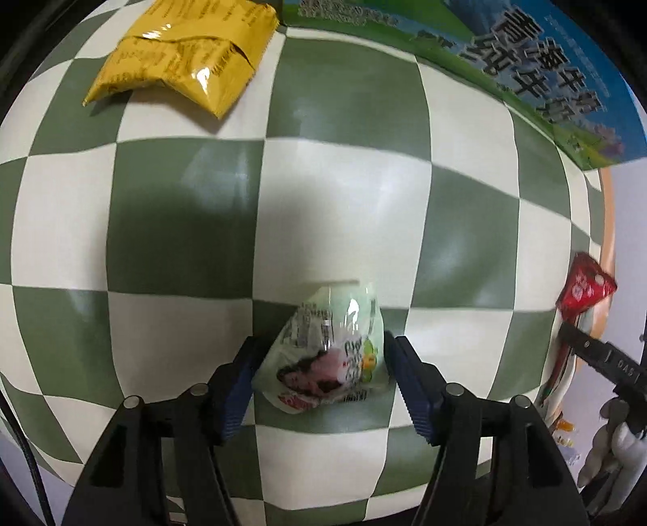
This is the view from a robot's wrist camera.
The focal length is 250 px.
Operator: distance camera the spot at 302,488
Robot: 11.2 cm.
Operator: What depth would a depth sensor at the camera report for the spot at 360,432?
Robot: 11.8 cm, roughly.
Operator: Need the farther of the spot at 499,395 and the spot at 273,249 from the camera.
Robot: The spot at 499,395 is the farther one.
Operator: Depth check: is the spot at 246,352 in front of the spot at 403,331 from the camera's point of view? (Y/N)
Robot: Y.
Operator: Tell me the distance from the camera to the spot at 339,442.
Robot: Close to 11.6 cm.
